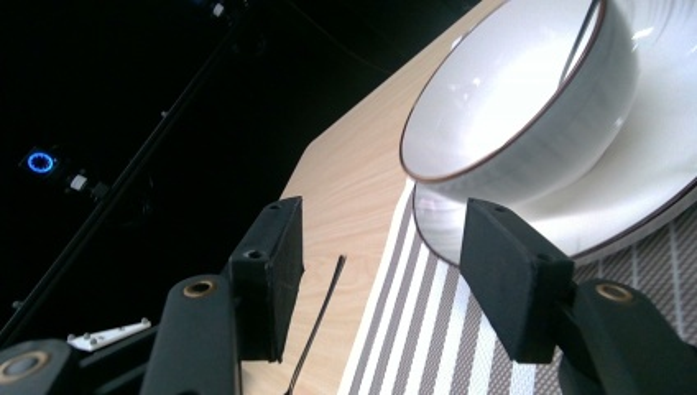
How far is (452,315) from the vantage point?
21.1 centimetres

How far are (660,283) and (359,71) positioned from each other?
166.5 cm

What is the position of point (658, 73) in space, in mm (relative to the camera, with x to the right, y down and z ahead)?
(151, -60, 172)

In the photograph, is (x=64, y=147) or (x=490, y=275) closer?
(x=490, y=275)

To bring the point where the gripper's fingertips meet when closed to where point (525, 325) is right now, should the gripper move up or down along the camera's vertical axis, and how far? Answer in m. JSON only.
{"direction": "down", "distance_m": 0.019}

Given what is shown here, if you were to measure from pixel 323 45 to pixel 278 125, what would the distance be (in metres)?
0.436

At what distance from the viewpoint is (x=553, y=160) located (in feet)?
0.451

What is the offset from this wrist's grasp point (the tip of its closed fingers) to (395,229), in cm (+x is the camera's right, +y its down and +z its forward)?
(3.3, 2.2, 20.6)

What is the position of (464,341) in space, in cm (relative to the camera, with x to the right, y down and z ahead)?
(6.4, 7.9, 19.5)

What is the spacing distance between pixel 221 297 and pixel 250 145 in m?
1.436

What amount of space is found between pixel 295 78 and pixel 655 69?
155.1 cm

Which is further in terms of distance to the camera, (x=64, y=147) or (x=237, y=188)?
(x=237, y=188)

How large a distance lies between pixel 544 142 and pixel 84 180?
1.323m

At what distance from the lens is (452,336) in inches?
7.97

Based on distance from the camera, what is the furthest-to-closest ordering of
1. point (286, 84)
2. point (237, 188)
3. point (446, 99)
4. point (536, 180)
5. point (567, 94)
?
point (286, 84) → point (237, 188) → point (446, 99) → point (536, 180) → point (567, 94)

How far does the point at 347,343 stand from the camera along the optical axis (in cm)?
28.7

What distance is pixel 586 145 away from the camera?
0.452 ft

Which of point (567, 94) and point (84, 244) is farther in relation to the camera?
point (84, 244)

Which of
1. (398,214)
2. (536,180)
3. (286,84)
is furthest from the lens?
(286,84)

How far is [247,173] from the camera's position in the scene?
1.409 metres

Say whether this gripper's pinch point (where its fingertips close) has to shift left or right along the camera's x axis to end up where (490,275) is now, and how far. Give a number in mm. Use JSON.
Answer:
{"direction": "right", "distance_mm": 25}

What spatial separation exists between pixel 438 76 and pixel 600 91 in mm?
110

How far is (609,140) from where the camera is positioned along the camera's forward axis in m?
0.144

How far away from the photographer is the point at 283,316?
8.2 cm

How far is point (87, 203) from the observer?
1.103m

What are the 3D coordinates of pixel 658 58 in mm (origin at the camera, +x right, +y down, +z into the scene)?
(154, -69, 176)

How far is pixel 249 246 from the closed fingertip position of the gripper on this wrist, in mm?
47
